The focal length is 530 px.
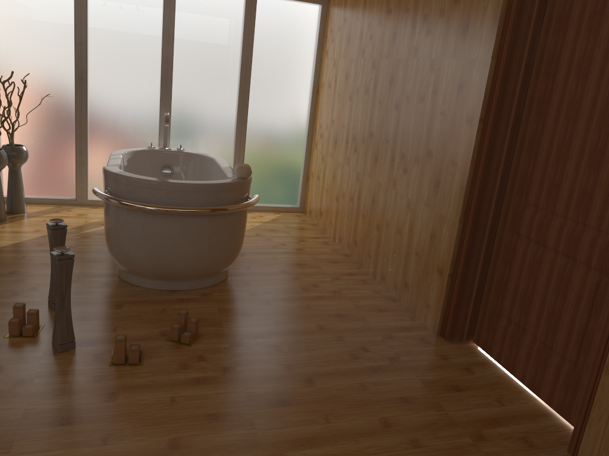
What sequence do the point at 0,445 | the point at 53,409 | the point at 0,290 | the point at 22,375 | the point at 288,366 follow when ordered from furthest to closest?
the point at 0,290 > the point at 288,366 > the point at 22,375 > the point at 53,409 > the point at 0,445

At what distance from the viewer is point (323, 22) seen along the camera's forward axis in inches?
189

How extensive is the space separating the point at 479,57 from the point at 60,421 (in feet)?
8.08

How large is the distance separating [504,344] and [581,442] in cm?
67

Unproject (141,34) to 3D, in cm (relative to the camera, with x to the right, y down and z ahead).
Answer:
(-138, -164, 445)

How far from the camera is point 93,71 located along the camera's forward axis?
4430 millimetres

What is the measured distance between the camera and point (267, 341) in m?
2.68

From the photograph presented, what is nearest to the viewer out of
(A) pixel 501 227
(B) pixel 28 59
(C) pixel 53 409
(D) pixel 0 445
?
(D) pixel 0 445

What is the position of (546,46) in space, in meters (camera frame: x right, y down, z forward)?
(1.11, -0.83, 2.41)

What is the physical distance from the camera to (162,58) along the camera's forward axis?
4519mm

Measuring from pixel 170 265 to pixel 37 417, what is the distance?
117 centimetres

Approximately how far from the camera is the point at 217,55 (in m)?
4.68

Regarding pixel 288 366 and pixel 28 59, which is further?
pixel 28 59

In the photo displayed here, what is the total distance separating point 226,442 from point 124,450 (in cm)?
35

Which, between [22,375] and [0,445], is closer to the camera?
[0,445]

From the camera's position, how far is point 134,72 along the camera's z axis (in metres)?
4.52

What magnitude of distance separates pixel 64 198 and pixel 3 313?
87.1 inches

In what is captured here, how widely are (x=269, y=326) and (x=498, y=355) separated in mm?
1192

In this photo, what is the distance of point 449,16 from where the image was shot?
290cm

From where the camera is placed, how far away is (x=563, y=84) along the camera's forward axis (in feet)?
7.62

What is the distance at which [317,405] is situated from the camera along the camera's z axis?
220 cm

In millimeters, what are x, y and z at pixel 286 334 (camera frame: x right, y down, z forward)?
(-92, 561, 2772)

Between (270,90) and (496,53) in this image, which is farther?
(270,90)
